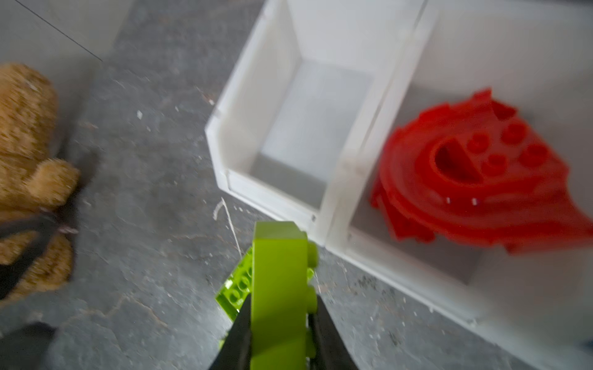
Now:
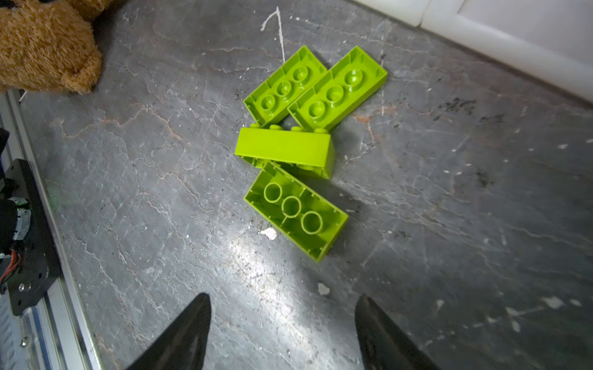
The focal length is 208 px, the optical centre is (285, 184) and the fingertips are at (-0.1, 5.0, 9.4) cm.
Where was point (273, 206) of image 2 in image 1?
out of view
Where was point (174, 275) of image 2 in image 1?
out of view
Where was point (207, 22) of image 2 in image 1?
[166, 210]
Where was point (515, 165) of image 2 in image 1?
[409, 327]
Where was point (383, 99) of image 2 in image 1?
[317, 279]
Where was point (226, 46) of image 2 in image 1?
[188, 233]
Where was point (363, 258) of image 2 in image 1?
out of view
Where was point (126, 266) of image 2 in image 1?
out of view
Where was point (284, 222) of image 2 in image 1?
out of view
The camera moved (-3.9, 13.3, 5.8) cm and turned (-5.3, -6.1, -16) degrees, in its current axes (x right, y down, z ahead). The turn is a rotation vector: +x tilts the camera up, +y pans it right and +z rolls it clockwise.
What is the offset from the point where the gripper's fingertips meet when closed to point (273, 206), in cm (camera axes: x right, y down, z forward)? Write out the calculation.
In image 1: out of view, so can't triangulate
Depth by eye ≈ 14.3 cm
Right of the camera = (x - centre x) · depth / focal length = (273 - 285) · 14.3 / 208 = -0.8 cm
Down from the camera = (y - centre y) · depth / focal length = (206 - 184) · 14.3 / 208 = 1.5 cm
Offset = (right, down, depth) - fingertips = (-0.8, 1.5, 14.3) - (-0.1, 5.0, 9.4) = (-0.7, -3.5, 4.9) cm
Between the fingers? no
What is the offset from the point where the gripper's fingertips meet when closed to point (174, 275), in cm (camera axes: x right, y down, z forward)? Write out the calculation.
In image 1: out of view, so can't triangulate
Depth by eye ≈ 17.9 cm
Right of the camera ≈ -9.6 cm
Down from the camera ≈ 7.3 cm
Offset = (right, down, depth) - fingertips = (-9.6, 7.3, 17.9) - (-0.1, 5.0, 9.4) = (-9.5, 2.3, 8.5) cm
Between the fingers? no
